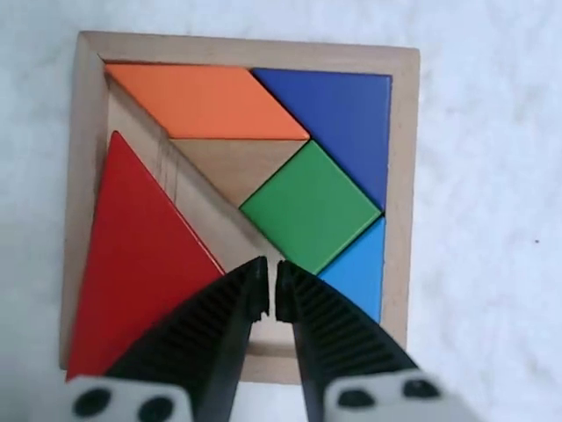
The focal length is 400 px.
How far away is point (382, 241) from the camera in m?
0.139

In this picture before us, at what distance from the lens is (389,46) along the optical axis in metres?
0.142

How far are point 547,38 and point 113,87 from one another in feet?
0.521

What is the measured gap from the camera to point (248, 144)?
138 millimetres

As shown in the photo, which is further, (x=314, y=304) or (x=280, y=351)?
(x=280, y=351)

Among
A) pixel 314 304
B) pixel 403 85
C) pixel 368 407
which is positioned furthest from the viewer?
pixel 403 85

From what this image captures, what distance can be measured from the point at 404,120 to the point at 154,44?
0.090 meters

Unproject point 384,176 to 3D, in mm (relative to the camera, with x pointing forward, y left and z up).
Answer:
(138, -37, 10)

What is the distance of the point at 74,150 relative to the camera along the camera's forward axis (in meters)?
0.143

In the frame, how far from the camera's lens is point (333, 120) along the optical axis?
0.137 metres

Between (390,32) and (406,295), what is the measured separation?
93 mm

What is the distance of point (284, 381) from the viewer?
14.6 cm

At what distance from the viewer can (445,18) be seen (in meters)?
0.143

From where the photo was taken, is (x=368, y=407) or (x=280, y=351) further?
(x=280, y=351)

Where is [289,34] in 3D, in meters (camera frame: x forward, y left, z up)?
(0.142, -0.005, 0.060)

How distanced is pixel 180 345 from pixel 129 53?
10.1 cm

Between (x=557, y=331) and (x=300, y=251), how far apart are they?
0.105 m

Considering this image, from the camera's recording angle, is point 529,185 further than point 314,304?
Yes

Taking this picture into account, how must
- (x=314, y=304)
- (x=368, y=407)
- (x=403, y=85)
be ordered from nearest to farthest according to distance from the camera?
(x=368, y=407) < (x=314, y=304) < (x=403, y=85)

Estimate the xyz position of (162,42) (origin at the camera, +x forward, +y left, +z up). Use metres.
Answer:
(0.138, 0.039, 0.056)

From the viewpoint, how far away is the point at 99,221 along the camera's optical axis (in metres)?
0.139

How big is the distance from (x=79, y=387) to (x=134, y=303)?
6.4cm

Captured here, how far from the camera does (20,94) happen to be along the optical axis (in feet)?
0.481
